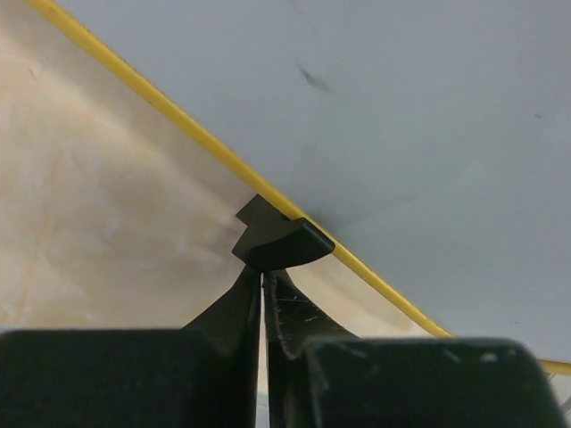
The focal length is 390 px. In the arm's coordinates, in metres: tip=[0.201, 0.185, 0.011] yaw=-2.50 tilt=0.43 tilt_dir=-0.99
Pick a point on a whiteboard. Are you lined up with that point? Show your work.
Whiteboard: at (432, 118)
Where the gripper would land: (263, 259)
Error right in the image ≈ 0.058 m
Error up in the image ≈ 0.054 m
Image right, in the arm's axes = (cos(yaw), sin(yaw)) = (cos(-2.50), sin(-2.50)) = (-0.801, -0.598)
Image up, in the arm's axes = (-sin(yaw), cos(yaw)) = (0.598, -0.801)
Move = error right × image right + error up × image up = 0.058 × (-0.801, -0.598) + 0.054 × (0.598, -0.801) = (-0.014, -0.078) m
New position = tip + move = (0.201, 0.185) + (-0.014, -0.078) = (0.187, 0.107) m
Length of the move = √((-0.014)² + (-0.078)²) = 0.079 m
Lined up (within 0.02 m)? 0.079 ≥ 0.02, so no
